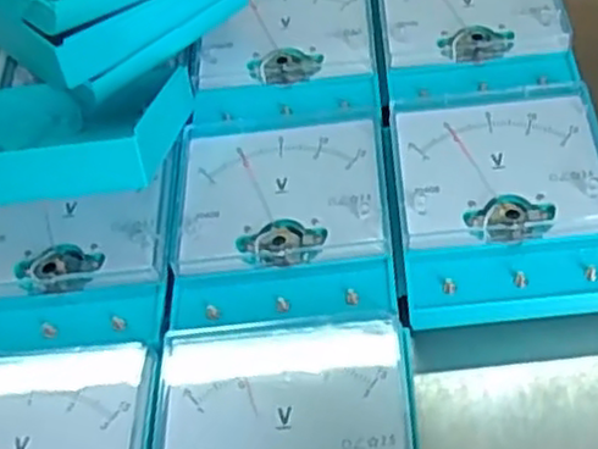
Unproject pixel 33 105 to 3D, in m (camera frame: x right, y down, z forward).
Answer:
(-0.137, -0.063, 0.444)

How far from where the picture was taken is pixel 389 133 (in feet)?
1.307

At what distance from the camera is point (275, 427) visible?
1.068 ft

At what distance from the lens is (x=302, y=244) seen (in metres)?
0.374

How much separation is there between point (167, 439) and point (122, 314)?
67 mm

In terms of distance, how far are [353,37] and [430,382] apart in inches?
7.42

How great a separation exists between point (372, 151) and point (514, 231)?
79mm

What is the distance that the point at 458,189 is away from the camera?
0.374 metres

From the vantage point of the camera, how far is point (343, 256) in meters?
0.368

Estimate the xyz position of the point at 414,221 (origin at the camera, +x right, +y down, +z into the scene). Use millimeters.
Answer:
(52, -2, 367)

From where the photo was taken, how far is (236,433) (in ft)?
1.071

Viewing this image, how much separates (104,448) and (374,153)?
17.5 centimetres

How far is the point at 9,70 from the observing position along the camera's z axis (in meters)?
0.466

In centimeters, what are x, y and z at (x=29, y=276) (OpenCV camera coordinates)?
(-11.9, 2.3, 38.5)

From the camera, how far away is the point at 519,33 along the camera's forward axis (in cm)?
42.7

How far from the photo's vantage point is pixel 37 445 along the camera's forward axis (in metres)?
0.340

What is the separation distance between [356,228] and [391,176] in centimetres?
3.2
